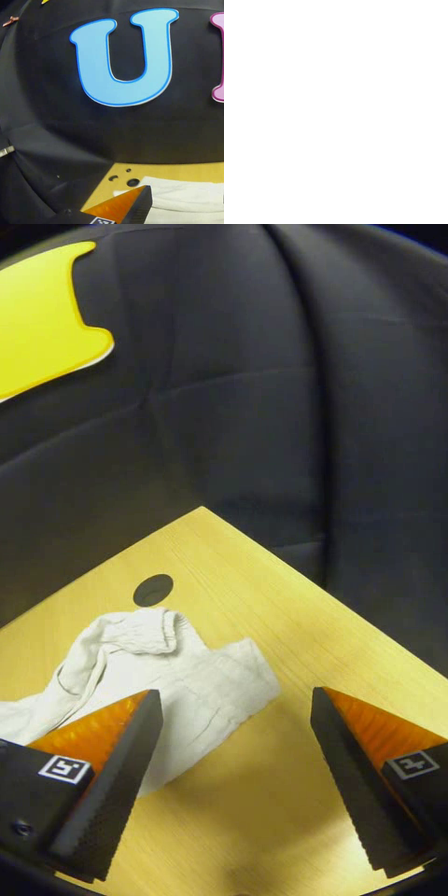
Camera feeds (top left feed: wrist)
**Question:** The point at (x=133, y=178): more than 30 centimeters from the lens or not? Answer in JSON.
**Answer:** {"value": true}

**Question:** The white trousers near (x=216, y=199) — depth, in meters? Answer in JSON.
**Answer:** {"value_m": 0.314}

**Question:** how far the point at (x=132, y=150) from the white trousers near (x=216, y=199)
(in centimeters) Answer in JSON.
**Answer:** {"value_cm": 37.4}

